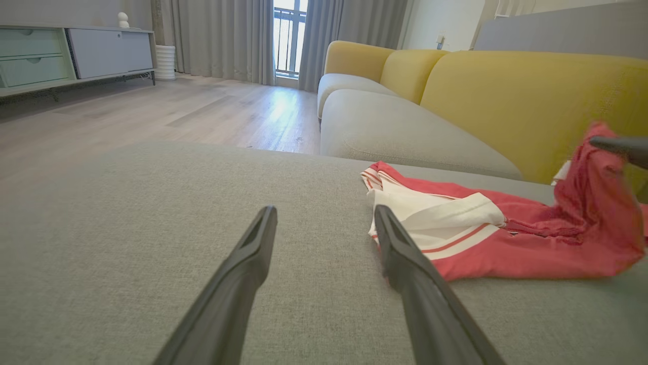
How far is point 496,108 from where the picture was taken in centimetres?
90.7

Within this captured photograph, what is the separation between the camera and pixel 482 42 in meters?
1.530

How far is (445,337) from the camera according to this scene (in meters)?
0.056

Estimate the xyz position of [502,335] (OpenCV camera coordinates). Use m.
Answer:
(0.139, 0.111, 0.186)

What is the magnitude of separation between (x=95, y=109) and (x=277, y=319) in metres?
2.199

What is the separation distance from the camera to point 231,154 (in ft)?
1.344

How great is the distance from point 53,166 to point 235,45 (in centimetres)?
302.2

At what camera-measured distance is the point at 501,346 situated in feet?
0.588

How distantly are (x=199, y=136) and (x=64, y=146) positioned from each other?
24.38 inches

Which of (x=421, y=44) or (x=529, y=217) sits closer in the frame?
(x=529, y=217)

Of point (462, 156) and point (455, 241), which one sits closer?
point (455, 241)

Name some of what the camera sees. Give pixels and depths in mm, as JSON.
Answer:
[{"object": "garment", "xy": [481, 239], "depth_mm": 253}, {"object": "low cabinet", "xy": [61, 56], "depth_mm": 1495}]

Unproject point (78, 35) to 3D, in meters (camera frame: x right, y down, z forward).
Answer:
(-1.667, -1.069, 1.565)

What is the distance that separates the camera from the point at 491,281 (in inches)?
8.96

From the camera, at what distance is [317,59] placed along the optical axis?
11.192 feet

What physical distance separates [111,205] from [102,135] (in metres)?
1.460

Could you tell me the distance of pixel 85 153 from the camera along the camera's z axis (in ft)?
3.601
